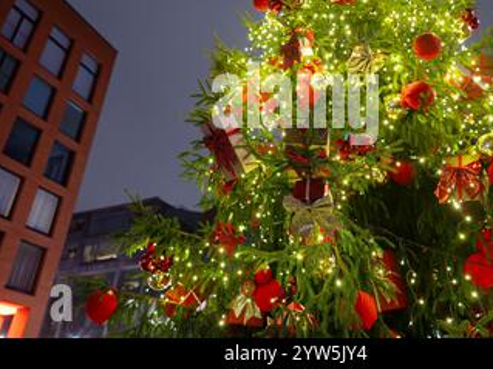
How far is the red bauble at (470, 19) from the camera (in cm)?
515.2
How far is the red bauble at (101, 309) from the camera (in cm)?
360.5
